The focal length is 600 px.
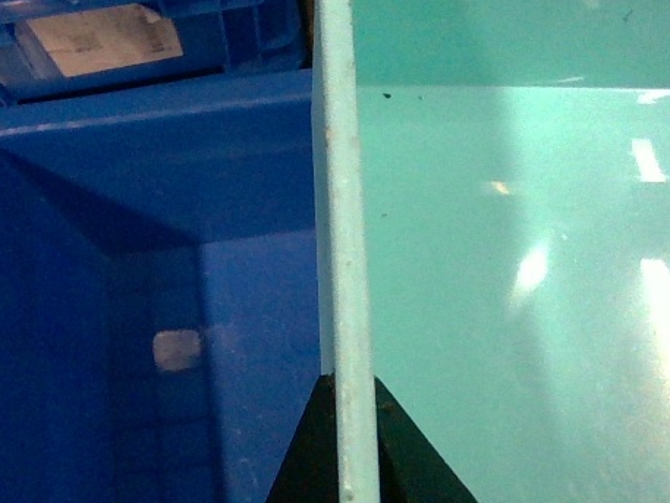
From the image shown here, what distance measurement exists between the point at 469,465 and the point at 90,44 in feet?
1.347

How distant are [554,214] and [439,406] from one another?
6.6 cm

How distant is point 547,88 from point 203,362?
32.8 cm

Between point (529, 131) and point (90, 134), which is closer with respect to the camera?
point (529, 131)

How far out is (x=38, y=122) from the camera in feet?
1.006

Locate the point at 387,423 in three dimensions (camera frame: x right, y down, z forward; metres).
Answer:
(0.007, 0.024, 0.082)

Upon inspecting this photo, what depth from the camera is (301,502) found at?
2.67 inches

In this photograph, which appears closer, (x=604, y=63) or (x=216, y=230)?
(x=604, y=63)

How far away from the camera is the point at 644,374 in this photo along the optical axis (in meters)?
0.169

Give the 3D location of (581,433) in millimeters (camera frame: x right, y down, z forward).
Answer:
(65, 49, 161)

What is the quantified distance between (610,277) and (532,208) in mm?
30

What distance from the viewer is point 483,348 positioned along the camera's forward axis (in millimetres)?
162

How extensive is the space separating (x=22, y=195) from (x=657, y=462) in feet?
1.043

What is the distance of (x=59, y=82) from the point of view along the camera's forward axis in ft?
1.537

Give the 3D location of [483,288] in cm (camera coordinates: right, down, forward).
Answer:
(4.0, 1.0, 16.6)

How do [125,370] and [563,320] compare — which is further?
[125,370]

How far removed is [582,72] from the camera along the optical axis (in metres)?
0.180

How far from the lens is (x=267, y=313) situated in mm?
460

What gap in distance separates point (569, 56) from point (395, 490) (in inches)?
5.58

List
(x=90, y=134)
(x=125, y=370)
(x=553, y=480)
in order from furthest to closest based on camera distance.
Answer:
1. (x=125, y=370)
2. (x=90, y=134)
3. (x=553, y=480)

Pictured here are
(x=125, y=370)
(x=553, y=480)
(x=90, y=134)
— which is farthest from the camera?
(x=125, y=370)

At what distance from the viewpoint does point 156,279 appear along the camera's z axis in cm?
44.3

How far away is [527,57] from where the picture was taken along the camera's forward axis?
6.68 inches
